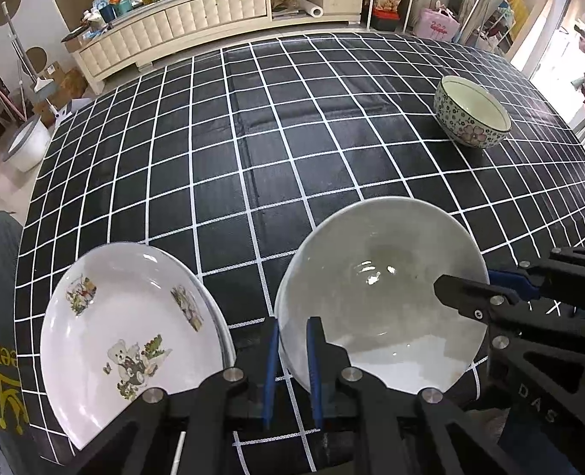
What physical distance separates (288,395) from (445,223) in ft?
0.501

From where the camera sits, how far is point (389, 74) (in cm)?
31.6

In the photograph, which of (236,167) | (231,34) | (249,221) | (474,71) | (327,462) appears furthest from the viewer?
(231,34)

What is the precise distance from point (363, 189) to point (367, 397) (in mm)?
198

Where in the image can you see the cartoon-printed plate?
(129, 335)

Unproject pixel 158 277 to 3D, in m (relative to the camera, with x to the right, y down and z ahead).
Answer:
(-0.095, 0.027, 0.167)

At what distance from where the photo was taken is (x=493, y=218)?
0.721ft

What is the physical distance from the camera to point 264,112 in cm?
27.7

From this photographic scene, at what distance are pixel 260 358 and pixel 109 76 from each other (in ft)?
6.309

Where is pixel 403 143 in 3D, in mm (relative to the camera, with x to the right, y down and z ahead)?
(121, -104, 256)

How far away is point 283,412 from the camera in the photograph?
0.158m

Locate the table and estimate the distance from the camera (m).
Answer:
(287, 139), 0.259 m

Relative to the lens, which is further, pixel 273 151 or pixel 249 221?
pixel 273 151

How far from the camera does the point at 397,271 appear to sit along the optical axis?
0.146 meters

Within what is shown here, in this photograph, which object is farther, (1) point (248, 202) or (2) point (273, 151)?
(2) point (273, 151)

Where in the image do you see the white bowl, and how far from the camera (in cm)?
(377,301), 14.5 cm

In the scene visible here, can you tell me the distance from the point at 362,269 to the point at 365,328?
0.034 metres

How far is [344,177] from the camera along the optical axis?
0.237 meters

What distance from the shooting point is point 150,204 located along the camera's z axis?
9.16 inches

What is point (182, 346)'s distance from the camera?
15.8cm
